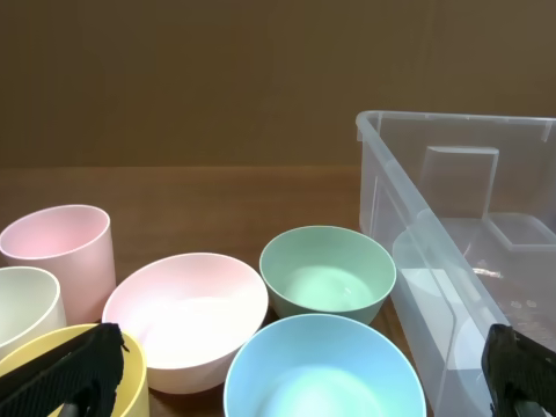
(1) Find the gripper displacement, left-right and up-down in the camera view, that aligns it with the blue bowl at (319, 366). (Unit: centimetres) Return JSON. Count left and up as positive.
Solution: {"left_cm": -1.0, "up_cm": -15.5}
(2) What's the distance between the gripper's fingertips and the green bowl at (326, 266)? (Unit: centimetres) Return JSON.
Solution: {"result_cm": 29.3}
